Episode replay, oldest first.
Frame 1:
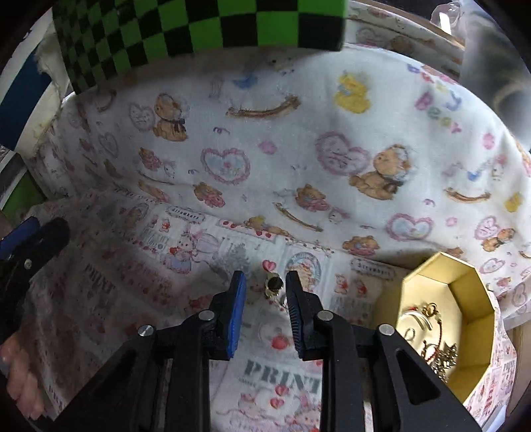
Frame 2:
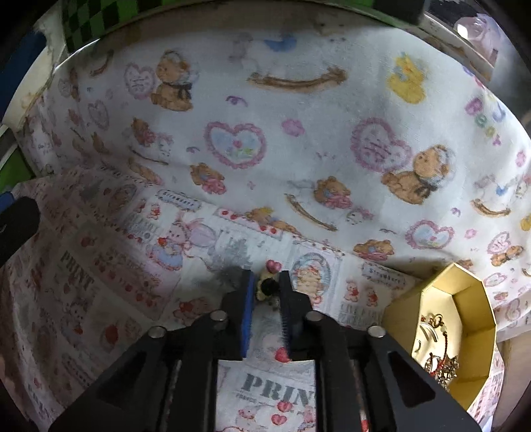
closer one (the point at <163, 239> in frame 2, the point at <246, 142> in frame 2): the point at <246, 142> in frame 2
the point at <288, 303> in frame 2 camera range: 9.0 cm
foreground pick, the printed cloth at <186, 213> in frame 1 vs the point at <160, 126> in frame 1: the point at <160, 126> in frame 1
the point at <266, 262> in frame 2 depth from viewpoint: 13.5 cm
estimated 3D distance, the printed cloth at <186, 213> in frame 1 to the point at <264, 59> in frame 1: 15.0 cm
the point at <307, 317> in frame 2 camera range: 7.7 cm
